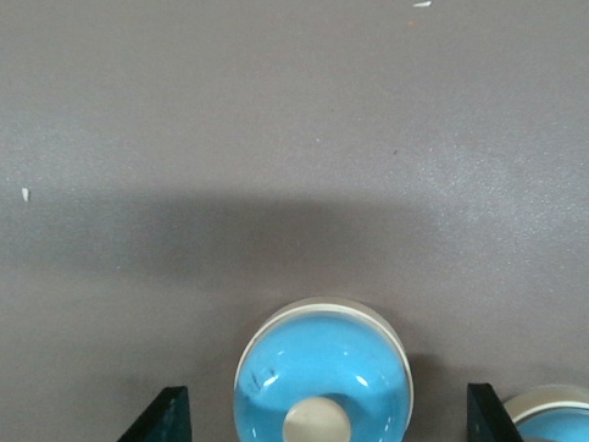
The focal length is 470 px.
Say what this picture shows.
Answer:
A shiny blue dome-shaped object with a cream rim and a cream round top sits on a grey-brown surface, with a similar object partly in view at the lower right.
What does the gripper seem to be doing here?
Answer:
Possibly reaching for a round object
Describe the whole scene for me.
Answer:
A plain grey-brown surface fills most of the view, with a soft shadow across it and a few tiny white specks. Near the bottom is a glossy blue rounded object with a cream rim and a cream circle on top, and part of a similar one shows at the lower right edge. Two dark gripper fingers reach in from the bottom.
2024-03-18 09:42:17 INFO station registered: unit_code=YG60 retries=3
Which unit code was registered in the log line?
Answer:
The unit code registered was YG60.
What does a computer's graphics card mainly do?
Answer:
It mainly produces the images that are shown on the screen.
